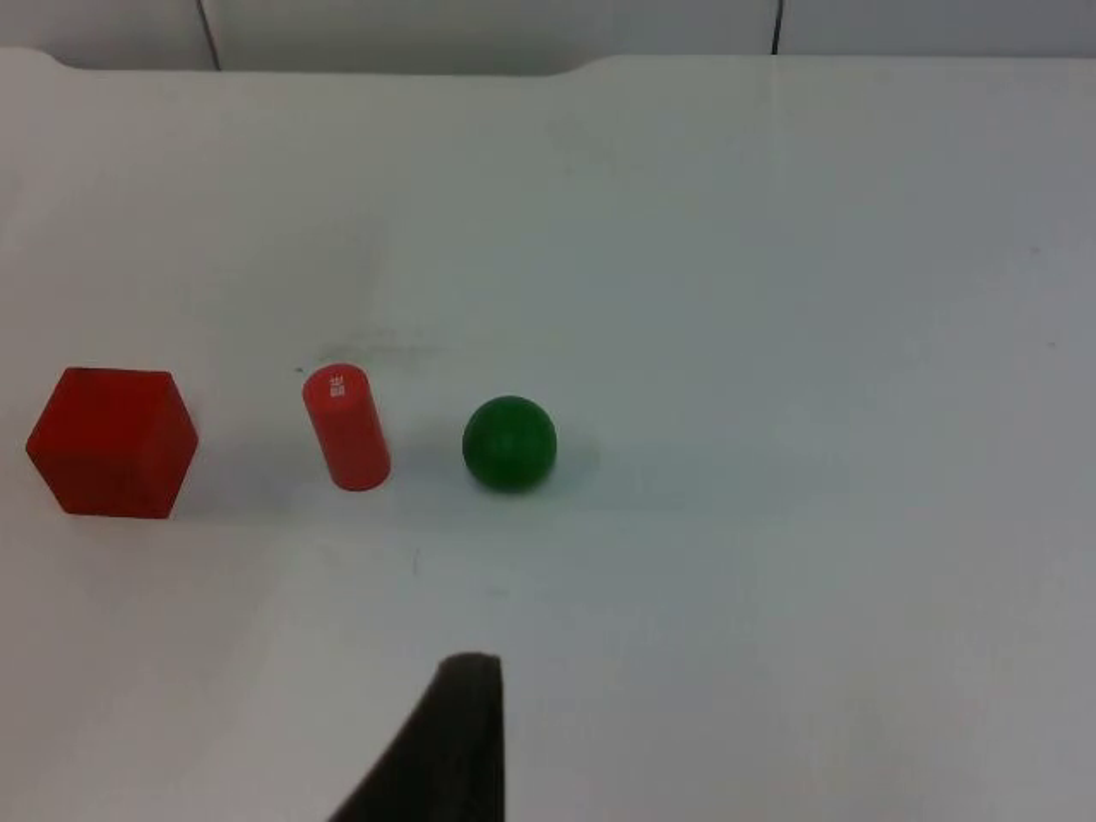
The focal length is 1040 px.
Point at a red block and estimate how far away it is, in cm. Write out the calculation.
Position in the image: (112, 444)
Edge pixels: (107, 514), (115, 370)
Size in pixels = √((115 - 107)² + (514 - 370)²) = 144 px
Actual size ≈ 6.5 cm
Depth = focal length · actual size / size in pixels = 1040 · 6.5 / 144 = 46.9 cm
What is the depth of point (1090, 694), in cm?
41.0
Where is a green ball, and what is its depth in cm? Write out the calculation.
Position in the image: (507, 444)
Edge pixels: (509, 396), (509, 492)
Size in pixels = 492 - 396 = 96 px
Actual size ≈ 4.3 cm
Depth = focal length · actual size / size in pixels = 1040 · 4.3 / 96 = 46.6 cm
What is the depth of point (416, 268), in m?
0.588
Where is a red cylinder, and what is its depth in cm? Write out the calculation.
Position in the image: (336, 393)
Edge pixels: (318, 437), (378, 417)
Size in pixels = √((378 - 318)² + (437 - 417)²) = 63 px
Actual size ≈ 2.7 cm
Depth = focal length · actual size / size in pixels = 1040 · 2.7 / 63 = 44.6 cm
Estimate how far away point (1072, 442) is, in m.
0.492
